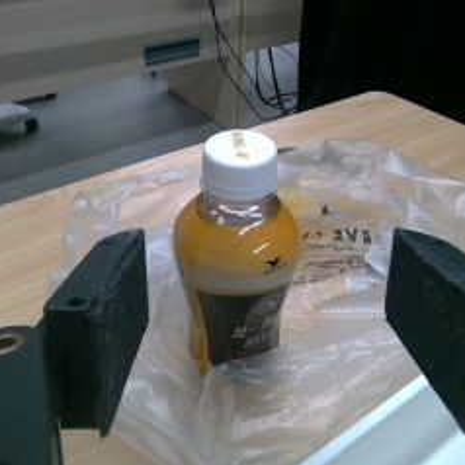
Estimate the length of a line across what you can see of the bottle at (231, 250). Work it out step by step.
Physical size ≈ 5.3 cm
Edges: (177, 259), (299, 239)
Size in the image = sqrt((299 - 177)^2 + (259 - 239)^2) = 124 px
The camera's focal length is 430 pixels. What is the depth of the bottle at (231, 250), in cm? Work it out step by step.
Depth = focal length * physical size / size in the image = 430 * 5.3 / 124 = 18.4 cm
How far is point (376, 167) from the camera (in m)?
0.325
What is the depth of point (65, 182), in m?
1.488
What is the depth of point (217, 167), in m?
0.160
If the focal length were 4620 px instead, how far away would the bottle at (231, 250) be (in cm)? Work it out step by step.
Depth = focal length * physical size / size in the image = 4620 * 5.3 / 124 = 197.5 cm
